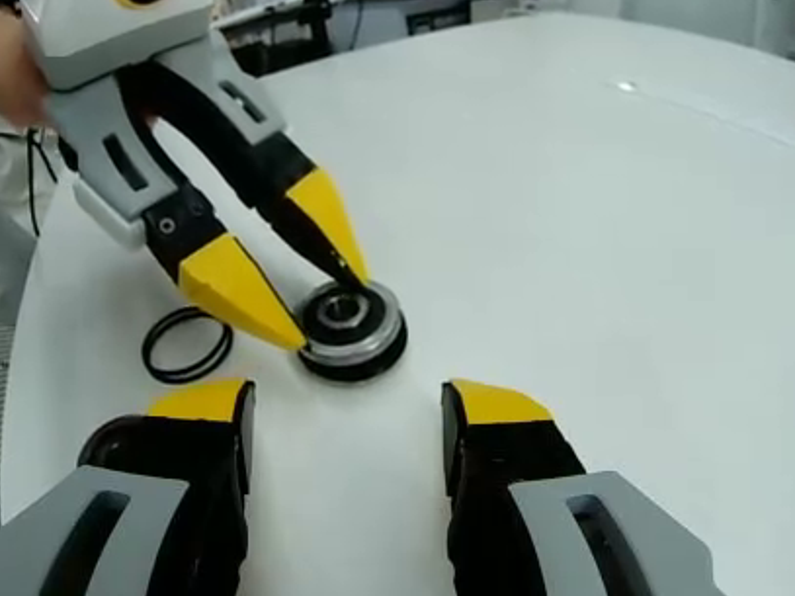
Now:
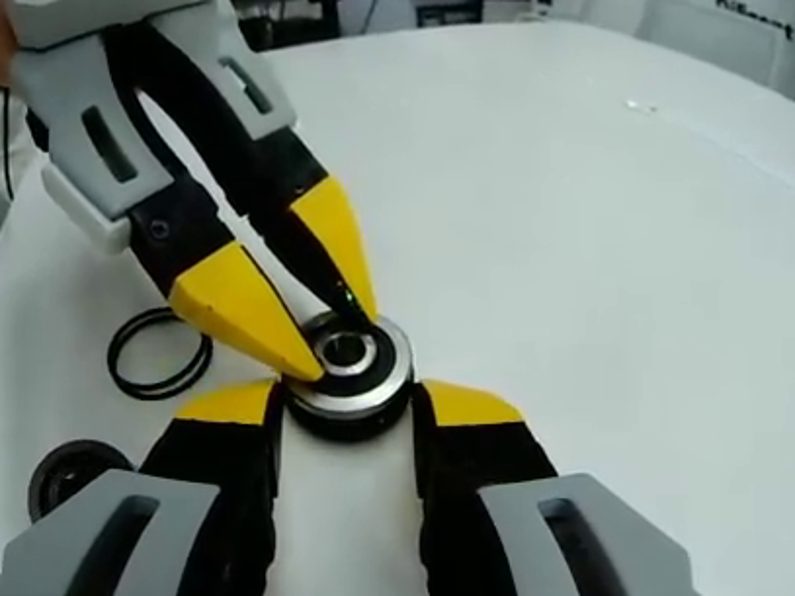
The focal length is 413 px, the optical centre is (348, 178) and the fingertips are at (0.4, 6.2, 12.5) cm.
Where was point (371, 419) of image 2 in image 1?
[369, 362]
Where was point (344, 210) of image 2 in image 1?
[332, 193]
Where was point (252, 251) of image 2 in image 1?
[245, 238]
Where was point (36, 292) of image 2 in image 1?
[73, 296]
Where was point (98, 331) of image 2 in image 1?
[132, 328]
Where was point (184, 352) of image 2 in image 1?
[208, 341]
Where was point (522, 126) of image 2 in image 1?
[505, 115]
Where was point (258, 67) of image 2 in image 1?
[252, 86]
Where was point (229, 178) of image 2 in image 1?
[236, 178]
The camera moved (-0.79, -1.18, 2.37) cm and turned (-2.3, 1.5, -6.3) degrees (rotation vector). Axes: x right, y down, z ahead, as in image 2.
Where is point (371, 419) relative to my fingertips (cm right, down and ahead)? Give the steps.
Match in image 1: (369, 362)
Lens distortion: too large to triangulate
Depth ≈ 10.7 cm
Right of the camera ≈ 0.7 cm
Down from the camera ≈ 7.1 cm
From the fingertips = (right, down, depth) - fingertips = (0.7, 7.1, 10.7) - (0.4, 6.2, 12.5) = (0.3, 0.9, -1.8) cm
Between the fingers? yes
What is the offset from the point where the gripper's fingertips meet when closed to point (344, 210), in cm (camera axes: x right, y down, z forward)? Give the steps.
Match in image 1: (332, 193)
Lens distortion: small
Corrected for the turn = (332, 193) rotated by (2.3, -1.5, 6.3) degrees = (321, 174)
Disparity in y = 174 - 210 = -36 px
Pixels from centre = 174 - 178 = -4 px
Depth = (focal length × move down - pixels from centre × move ahead) / disparity = (413 × (-1.18) - (-4) × 2.37) / (-36) = (-487.34 - (-9.48)) / (-36) = -477.86 / (-36) = 13.3 cm
Right of the camera = (x - centre x) × depth / focal length = (344 - 348) × 13.3 / 413 = -0.1 cm
Down from the camera = (y - centre y) × depth / focal length = (210 - 178) × 13.3 / 413 = 1.0 cm
From the fingertips = (right, down, depth) - fingertips = (-0.1, 1.0, 13.3) - (0.4, 6.2, 12.5) = (-0.5, -5.2, 0.8) cm
Between the fingers? no
